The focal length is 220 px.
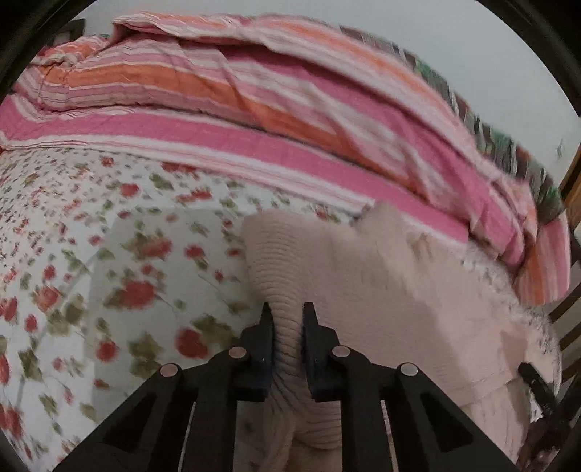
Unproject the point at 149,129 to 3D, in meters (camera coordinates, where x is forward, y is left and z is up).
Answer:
(0.221, 0.183, 0.163)

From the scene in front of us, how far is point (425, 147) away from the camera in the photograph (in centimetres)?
26.0

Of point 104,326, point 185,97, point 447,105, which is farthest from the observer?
point 447,105

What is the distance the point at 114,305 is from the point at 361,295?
169 mm

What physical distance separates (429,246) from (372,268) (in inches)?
5.09

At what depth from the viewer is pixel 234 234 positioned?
0.171 metres

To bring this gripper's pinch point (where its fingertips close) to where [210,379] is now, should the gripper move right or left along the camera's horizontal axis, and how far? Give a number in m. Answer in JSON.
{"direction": "left", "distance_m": 0.025}

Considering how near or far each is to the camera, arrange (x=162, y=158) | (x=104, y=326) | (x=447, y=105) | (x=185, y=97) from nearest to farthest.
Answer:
1. (x=104, y=326)
2. (x=162, y=158)
3. (x=185, y=97)
4. (x=447, y=105)

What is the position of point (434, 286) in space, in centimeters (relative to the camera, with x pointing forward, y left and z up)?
(20.7, -16.4, -3.7)

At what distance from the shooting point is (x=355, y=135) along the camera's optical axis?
262mm

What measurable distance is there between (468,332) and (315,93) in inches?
13.47

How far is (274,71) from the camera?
0.214 m

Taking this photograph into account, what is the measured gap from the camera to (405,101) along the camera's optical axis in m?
0.221

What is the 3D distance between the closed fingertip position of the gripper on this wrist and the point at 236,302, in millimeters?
31

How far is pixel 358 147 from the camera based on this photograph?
0.275 m

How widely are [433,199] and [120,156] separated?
18.37 inches

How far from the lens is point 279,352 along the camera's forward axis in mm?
94

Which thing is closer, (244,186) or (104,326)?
(104,326)

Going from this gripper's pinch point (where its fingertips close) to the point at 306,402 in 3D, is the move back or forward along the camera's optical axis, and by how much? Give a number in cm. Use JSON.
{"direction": "back", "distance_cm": 4.5}

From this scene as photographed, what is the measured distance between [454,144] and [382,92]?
15.0cm

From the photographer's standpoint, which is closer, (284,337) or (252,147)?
(284,337)

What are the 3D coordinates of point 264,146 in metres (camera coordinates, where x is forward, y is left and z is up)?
(0.264, 0.029, 0.137)

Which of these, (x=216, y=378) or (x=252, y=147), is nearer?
(x=216, y=378)

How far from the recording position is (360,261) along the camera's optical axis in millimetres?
186

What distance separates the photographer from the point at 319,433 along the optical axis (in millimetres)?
81

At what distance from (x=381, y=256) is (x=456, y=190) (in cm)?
24.6

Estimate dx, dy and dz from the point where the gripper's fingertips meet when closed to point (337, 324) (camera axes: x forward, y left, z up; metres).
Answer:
(0.007, -0.033, -0.012)
